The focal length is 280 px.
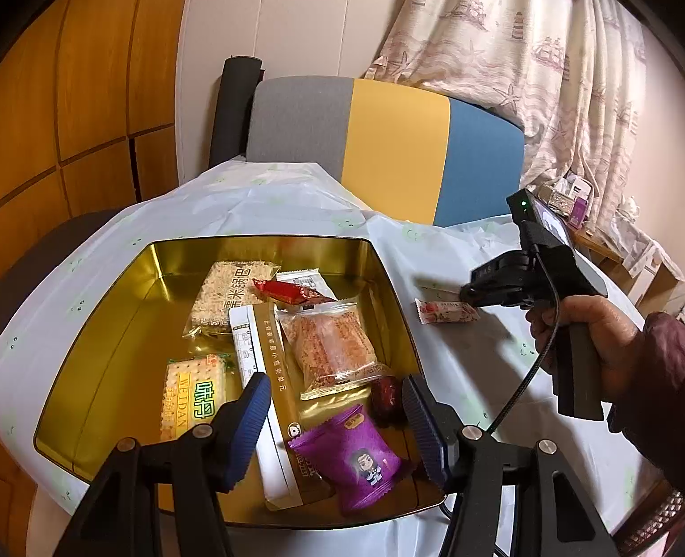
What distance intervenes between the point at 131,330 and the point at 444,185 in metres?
1.050

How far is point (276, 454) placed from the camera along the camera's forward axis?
0.142 m

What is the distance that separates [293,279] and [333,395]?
139mm

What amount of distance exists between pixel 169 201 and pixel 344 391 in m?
0.574

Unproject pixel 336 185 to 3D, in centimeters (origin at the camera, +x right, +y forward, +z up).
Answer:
(-1.7, 88.2, 31.0)

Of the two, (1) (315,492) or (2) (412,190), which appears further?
(2) (412,190)

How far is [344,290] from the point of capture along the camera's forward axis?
0.318 metres

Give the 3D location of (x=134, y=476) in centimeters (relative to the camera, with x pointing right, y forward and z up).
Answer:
(-5.5, 4.2, -5.1)

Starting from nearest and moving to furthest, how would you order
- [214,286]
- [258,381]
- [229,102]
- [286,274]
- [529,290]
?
[258,381] < [529,290] < [214,286] < [286,274] < [229,102]

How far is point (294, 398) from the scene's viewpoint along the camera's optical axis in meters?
0.178

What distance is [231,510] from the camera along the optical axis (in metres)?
0.116

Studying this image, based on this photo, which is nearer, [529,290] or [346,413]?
[346,413]

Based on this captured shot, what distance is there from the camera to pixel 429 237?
466 mm

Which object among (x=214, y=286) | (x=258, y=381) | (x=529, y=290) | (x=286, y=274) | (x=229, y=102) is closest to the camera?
(x=258, y=381)

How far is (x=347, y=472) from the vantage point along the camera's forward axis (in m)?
0.127

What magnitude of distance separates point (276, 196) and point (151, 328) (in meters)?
0.388

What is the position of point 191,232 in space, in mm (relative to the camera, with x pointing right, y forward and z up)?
(-248, 402, 82)

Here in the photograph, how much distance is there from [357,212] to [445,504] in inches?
19.16

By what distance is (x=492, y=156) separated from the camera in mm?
917

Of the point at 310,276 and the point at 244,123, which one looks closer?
the point at 310,276

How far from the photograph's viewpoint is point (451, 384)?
0.216 metres

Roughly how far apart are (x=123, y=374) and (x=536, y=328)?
37.8 cm

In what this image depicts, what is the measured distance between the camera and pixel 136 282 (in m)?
0.251
